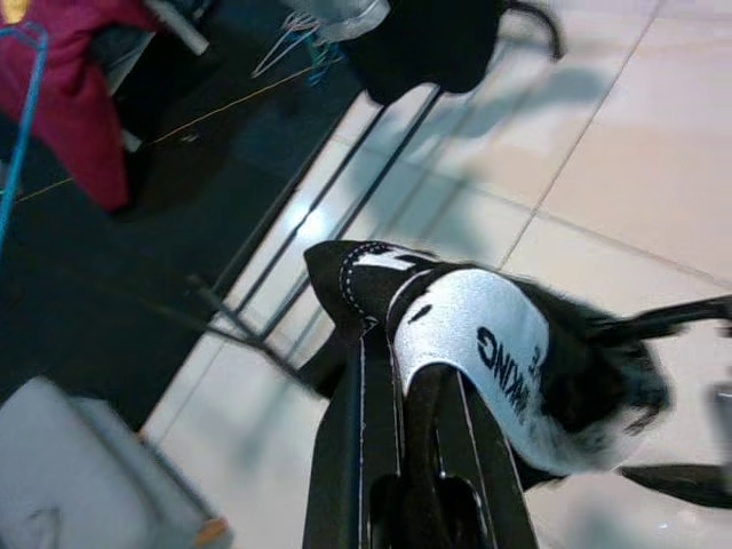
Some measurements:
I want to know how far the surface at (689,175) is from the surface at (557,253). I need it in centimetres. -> 30.1
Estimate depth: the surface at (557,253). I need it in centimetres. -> 98.8
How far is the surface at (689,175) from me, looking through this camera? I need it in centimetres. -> 94.2
